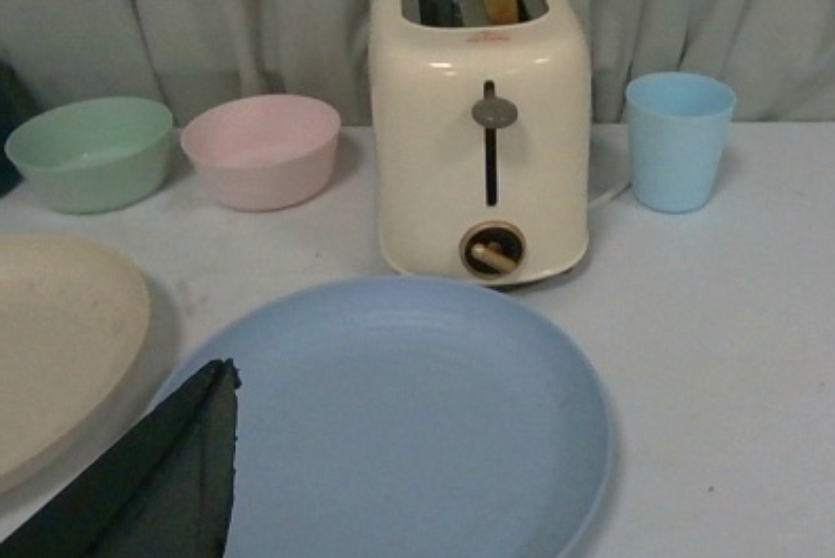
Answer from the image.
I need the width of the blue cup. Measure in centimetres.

6.6 centimetres.

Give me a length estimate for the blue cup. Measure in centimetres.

10.5 centimetres.

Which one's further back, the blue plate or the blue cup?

The blue cup.

